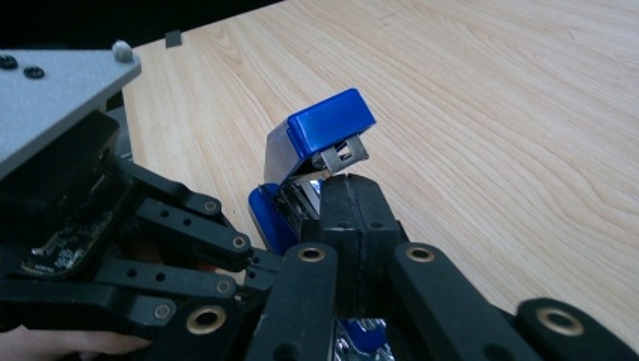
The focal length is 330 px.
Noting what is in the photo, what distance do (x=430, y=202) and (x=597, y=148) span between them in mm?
121

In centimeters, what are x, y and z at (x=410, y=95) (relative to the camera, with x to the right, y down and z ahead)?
(7.9, -7.3, 27.8)

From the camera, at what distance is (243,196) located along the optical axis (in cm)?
22.5

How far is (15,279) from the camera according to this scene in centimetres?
10.4

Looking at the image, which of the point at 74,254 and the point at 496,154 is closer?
the point at 74,254

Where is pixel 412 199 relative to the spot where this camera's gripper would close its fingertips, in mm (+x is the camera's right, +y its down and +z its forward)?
(50, 3, 93)

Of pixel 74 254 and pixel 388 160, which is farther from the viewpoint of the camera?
pixel 388 160

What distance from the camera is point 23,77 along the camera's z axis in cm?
8.8

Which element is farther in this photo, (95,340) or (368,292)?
(95,340)

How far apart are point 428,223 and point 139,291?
150 mm

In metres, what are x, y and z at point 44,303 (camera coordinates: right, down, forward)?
(-0.085, 0.038, 0.101)

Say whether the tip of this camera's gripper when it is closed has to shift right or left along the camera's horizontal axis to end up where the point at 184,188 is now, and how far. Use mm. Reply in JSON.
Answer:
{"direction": "left", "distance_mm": 69}

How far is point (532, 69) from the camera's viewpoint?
0.282 m

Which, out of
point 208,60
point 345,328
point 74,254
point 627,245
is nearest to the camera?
point 74,254

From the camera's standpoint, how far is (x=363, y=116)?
0.096m

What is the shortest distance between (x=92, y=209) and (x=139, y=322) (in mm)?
46

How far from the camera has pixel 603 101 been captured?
24.4cm

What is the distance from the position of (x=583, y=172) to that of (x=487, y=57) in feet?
0.491

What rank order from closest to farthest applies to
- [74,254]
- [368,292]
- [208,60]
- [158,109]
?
[368,292] < [74,254] < [158,109] < [208,60]

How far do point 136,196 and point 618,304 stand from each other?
8.74 inches

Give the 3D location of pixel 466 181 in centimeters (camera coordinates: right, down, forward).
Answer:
(9.5, 0.0, 21.0)

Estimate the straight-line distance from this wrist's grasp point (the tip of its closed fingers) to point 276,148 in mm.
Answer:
34

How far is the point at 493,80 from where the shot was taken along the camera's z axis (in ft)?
0.915

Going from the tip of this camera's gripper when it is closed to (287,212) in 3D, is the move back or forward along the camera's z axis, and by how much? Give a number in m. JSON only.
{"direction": "forward", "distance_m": 0.071}

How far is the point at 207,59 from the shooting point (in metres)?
0.373

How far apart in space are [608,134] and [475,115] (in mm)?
84

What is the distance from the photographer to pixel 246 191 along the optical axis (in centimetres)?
22.7
